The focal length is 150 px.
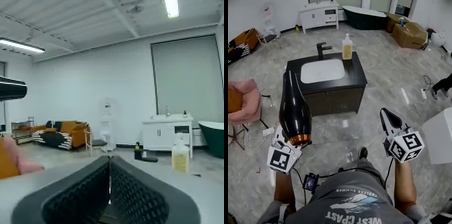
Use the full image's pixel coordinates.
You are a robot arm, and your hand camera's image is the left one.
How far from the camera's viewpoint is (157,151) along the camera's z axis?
3393 millimetres

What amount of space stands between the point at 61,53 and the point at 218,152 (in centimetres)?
470.4

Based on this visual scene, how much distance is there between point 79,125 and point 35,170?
2536mm

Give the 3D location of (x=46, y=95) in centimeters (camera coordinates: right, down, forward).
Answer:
(-215.6, -49.5, 485.0)

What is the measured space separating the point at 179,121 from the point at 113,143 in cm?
171.8

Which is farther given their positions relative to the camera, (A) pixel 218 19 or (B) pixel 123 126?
(B) pixel 123 126

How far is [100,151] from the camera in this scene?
3.684 metres

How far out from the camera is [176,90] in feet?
11.272

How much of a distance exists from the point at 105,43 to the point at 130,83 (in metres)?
1.211

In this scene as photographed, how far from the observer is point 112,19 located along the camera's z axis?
2798mm

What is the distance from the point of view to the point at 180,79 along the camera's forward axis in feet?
11.056

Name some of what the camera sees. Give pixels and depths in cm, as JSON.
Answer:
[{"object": "soap bottle", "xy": [181, 155], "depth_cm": 82.6}]

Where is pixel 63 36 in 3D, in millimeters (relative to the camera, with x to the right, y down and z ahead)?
(-1247, -1865, 3456)

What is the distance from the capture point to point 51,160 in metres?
3.307

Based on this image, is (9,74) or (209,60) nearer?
(209,60)

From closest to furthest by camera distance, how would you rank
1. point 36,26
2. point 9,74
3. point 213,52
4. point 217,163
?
point 217,163 → point 36,26 → point 213,52 → point 9,74

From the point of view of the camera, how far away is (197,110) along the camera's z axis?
331.2 centimetres

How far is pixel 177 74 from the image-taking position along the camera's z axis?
338.2cm
